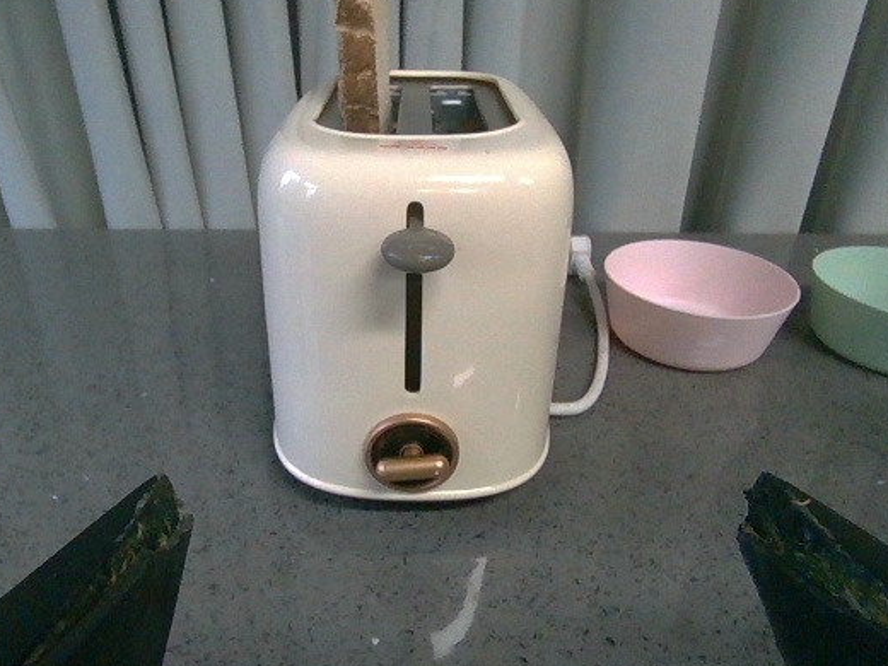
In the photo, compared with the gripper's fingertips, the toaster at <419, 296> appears higher.
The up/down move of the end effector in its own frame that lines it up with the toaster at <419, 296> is 4 centimeters down.
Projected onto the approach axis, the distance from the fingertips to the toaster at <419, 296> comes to 14 centimeters.
